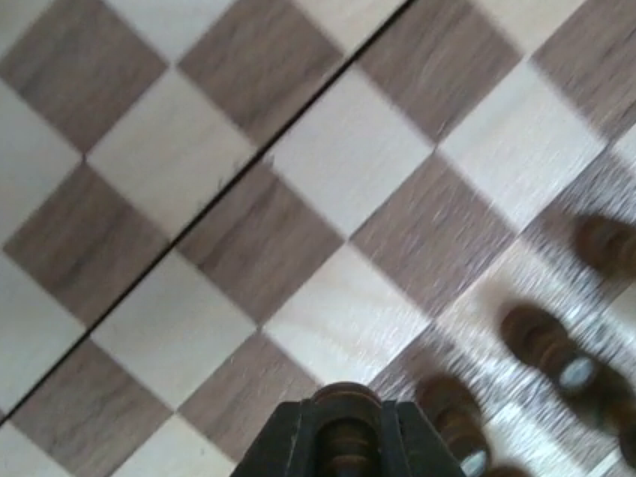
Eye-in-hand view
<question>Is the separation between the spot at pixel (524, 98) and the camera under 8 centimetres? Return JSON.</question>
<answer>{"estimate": false}</answer>
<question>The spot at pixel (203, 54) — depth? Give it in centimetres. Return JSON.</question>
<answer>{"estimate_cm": 13.8}</answer>
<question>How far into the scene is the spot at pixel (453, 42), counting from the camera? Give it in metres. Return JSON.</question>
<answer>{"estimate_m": 0.136}</answer>
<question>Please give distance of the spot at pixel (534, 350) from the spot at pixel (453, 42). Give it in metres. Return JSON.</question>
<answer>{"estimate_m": 0.074}</answer>
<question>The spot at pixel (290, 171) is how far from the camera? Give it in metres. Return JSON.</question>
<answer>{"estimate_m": 0.141}</answer>
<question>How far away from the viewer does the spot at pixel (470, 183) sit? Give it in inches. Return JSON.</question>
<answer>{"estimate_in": 5.5}</answer>
